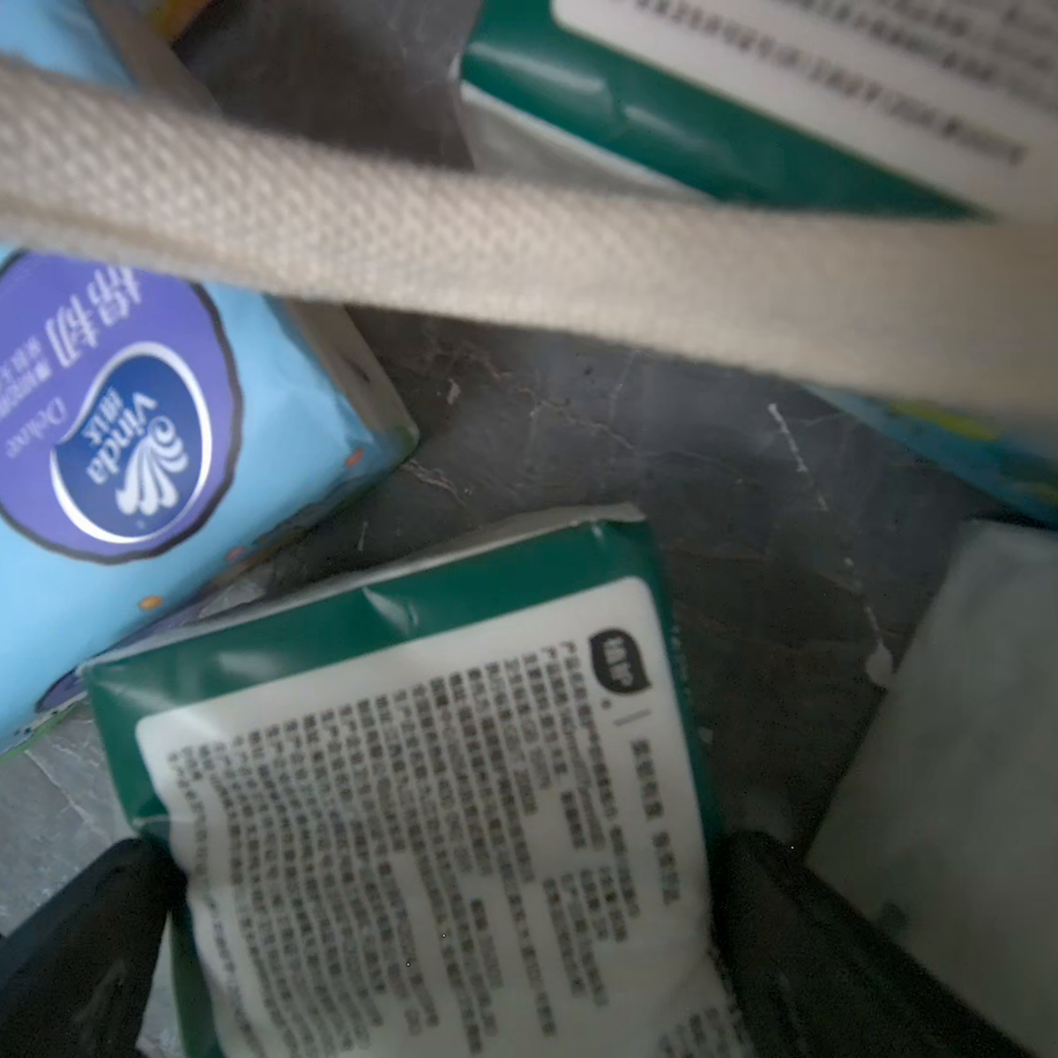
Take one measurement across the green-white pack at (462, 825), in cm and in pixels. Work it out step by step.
True size ~ 7.9 cm
Edges: (186, 889), (704, 771)
Apparent size = sqrt((704 - 186)**2 + (889 - 771)**2) = 531 px
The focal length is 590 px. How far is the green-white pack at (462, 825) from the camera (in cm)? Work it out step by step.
Depth = focal length * true size / apparent size = 590 * 7.9 / 531 = 8.8 cm
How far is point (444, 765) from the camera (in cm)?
8.7
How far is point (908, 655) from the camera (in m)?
0.12
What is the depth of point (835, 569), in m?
0.12
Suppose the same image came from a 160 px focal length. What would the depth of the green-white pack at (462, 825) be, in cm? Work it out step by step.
Depth = focal length * true size / apparent size = 160 * 7.9 / 531 = 2.4 cm
